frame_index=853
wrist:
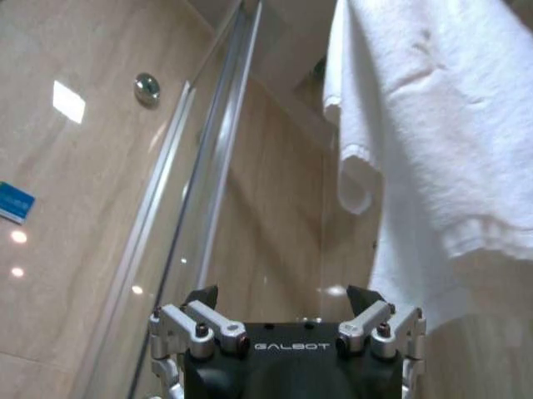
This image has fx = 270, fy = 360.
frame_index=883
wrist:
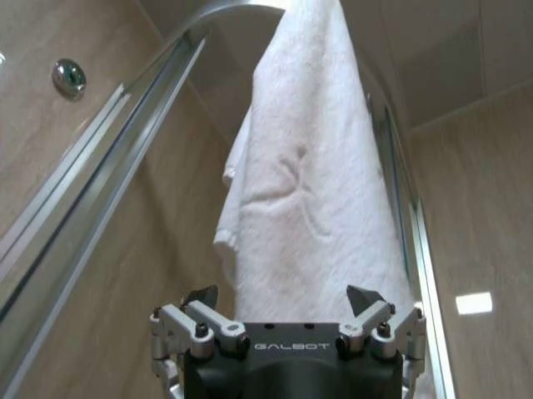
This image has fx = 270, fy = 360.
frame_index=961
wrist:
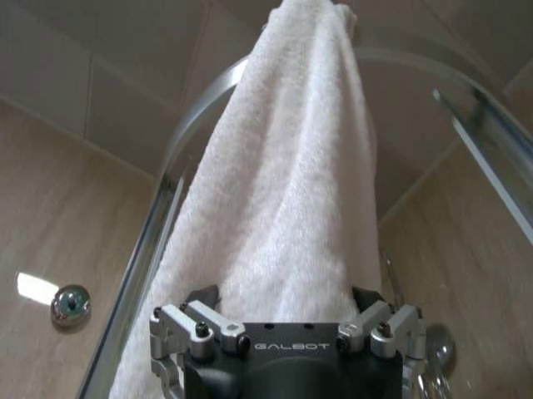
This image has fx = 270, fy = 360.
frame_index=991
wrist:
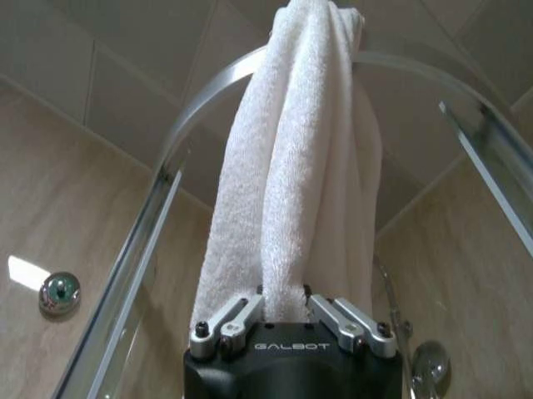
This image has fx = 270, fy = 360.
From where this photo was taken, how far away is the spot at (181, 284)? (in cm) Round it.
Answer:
Around 93 centimetres
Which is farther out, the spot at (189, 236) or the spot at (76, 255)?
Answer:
The spot at (189, 236)
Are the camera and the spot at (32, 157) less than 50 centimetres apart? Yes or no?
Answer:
No
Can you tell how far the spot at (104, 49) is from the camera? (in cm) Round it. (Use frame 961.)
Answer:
Around 83 centimetres
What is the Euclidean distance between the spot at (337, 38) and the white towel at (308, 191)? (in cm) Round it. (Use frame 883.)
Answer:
Around 30 centimetres
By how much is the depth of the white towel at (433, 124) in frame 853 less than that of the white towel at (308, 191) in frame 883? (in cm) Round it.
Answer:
7 centimetres
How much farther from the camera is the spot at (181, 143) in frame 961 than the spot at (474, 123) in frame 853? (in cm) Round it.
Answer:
30 centimetres
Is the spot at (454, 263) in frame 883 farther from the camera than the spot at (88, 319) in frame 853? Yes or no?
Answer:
Yes
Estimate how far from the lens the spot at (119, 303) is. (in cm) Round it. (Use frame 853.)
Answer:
Around 70 centimetres
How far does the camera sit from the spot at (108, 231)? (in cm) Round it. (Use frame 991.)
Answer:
Around 87 centimetres
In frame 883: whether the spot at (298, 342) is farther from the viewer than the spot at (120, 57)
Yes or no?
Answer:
No
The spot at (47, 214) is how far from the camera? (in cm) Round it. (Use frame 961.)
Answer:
Around 82 centimetres
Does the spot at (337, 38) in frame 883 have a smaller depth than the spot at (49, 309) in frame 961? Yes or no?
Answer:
Yes
